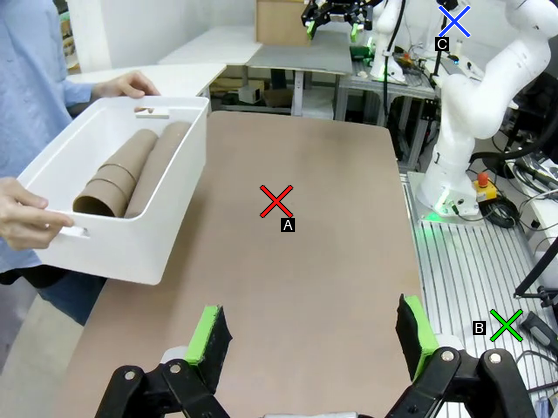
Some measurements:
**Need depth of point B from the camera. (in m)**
0.61 m

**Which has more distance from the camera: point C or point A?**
point C

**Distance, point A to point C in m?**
3.08 m

